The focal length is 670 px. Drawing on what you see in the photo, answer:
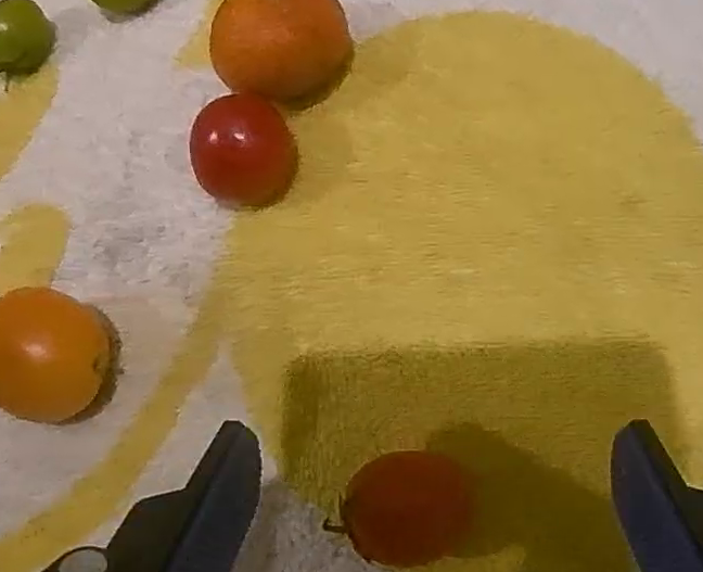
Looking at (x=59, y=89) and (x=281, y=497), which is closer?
(x=281, y=497)

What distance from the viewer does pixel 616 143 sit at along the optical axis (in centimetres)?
15.7

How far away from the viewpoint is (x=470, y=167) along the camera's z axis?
16.8cm

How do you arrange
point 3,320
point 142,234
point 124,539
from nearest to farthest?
point 124,539 → point 3,320 → point 142,234

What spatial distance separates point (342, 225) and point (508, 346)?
54mm

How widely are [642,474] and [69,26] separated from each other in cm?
24.5

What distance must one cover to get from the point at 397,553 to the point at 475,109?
0.373 feet

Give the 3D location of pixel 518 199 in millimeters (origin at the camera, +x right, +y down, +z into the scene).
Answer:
(41, -22, 162)

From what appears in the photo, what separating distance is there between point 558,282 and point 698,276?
0.034 m

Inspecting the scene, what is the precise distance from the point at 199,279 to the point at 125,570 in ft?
0.359

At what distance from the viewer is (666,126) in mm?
154

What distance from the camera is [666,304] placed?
5.65 inches

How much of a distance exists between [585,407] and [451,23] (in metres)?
0.114

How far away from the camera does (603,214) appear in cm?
15.4

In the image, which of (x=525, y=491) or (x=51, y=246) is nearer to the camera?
(x=525, y=491)

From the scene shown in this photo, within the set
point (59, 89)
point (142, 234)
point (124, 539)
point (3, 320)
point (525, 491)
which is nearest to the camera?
point (124, 539)

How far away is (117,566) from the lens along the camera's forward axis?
81mm

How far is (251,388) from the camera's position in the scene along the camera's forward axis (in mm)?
170

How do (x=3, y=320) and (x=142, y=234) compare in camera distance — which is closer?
(x=3, y=320)

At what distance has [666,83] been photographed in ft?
0.515

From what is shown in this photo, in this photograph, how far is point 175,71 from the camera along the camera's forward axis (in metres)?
0.208

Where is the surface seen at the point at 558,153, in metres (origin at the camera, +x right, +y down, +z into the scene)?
(0.052, -0.034, 0.162)

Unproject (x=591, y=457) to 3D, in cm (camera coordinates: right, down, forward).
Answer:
(5.3, 3.9, 14.0)
